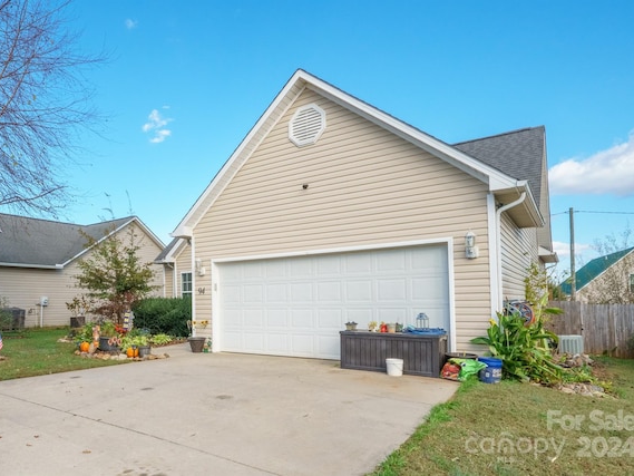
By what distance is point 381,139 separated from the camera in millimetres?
8453

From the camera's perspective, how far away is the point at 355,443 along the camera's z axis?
3899 millimetres

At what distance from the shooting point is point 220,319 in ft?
34.6

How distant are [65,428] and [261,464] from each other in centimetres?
236

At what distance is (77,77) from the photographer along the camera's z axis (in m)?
6.35

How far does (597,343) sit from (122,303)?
516 inches

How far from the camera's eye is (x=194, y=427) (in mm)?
4357

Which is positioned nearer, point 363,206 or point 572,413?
point 572,413

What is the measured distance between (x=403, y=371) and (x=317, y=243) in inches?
126

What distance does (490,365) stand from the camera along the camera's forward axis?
21.2 ft

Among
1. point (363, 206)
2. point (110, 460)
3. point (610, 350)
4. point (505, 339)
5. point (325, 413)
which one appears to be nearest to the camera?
point (110, 460)

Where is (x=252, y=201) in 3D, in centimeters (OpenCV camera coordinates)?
(-155, -88, 1005)

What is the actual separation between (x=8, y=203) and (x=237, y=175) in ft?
16.8

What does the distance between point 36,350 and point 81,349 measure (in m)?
1.70

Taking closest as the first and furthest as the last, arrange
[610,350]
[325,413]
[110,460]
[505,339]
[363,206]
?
[110,460], [325,413], [505,339], [363,206], [610,350]

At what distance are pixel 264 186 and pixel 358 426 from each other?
654 centimetres

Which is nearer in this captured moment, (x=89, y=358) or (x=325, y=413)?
(x=325, y=413)

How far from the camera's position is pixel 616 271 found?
14371 mm

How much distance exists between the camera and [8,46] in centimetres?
581

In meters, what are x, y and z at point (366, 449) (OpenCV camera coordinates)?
(0.43, 1.86, 3.73)

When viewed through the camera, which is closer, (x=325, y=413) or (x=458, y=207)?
(x=325, y=413)

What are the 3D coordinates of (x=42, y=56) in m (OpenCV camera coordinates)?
(-4.04, -2.68, 6.12)

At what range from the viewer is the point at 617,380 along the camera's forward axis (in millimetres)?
7131
